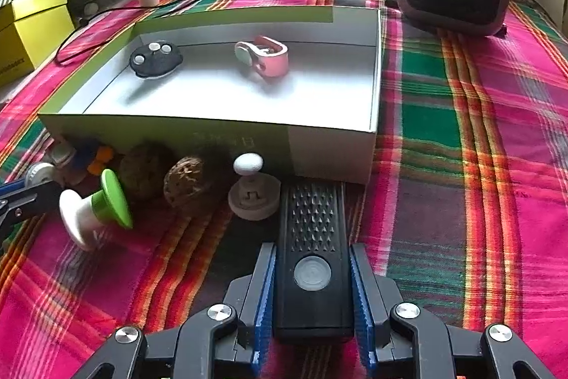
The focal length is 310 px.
Q: Can you estimate how wide the black remote at [312, 267] actually is?
A: roughly 2.6 centimeters
Q: What's the camera depth reading for the black remote at [312, 267]?
A: roughly 10.5 centimeters
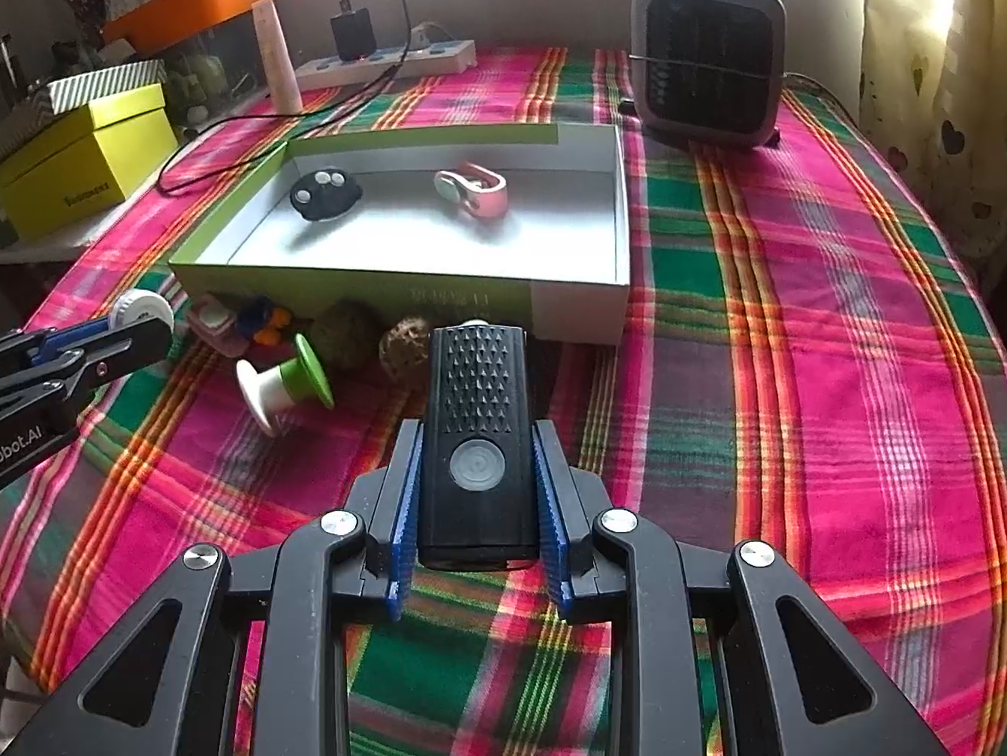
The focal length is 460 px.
Q: What's the camera depth reading for the small grey heater at [707, 32]?
A: roughly 24.6 centimeters
